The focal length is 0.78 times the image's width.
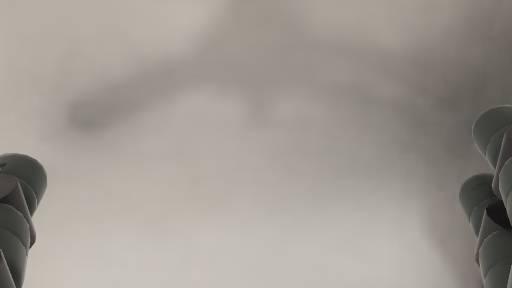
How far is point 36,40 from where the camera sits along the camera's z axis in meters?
0.14

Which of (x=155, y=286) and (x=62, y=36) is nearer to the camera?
(x=62, y=36)

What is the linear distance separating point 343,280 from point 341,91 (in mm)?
90

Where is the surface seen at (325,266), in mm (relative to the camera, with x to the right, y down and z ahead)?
(31, 55, 181)

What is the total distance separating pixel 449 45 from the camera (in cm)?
14.0

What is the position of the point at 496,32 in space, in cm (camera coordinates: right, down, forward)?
(8.2, -3.8, 13.8)

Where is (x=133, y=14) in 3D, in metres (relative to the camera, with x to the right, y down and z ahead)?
(-0.041, -0.044, 0.136)

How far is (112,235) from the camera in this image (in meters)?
0.17

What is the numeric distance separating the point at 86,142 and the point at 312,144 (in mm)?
87

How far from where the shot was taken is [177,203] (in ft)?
0.55

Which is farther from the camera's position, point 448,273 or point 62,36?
point 448,273

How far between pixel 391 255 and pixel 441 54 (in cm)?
8.9

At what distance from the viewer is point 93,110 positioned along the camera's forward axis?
0.493 ft

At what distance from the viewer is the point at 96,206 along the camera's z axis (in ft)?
0.55

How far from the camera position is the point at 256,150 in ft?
0.51

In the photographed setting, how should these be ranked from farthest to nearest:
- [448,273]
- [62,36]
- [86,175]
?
[448,273], [86,175], [62,36]

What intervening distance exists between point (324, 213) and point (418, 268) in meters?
0.05

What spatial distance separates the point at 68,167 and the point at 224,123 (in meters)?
0.07

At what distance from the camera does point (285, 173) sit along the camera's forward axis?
0.16m

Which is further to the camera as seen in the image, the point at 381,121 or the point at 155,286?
the point at 155,286

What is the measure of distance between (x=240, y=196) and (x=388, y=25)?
0.280ft

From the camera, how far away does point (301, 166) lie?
0.524 feet

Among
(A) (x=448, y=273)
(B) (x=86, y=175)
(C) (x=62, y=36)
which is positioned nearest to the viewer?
(C) (x=62, y=36)
